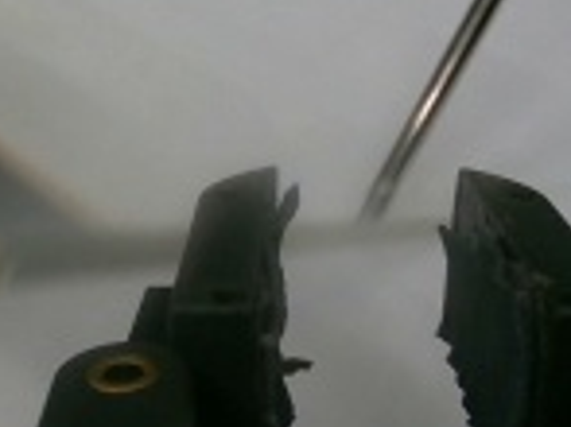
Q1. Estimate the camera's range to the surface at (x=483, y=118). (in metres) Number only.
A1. 0.226

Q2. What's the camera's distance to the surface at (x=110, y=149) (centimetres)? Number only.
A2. 21.8

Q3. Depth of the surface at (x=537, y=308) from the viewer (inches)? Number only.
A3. 3.0

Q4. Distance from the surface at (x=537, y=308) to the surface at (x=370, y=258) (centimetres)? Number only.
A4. 11.9

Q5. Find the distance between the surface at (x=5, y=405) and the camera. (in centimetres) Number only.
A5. 17.1

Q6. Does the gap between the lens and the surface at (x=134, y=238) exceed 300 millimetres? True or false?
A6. False

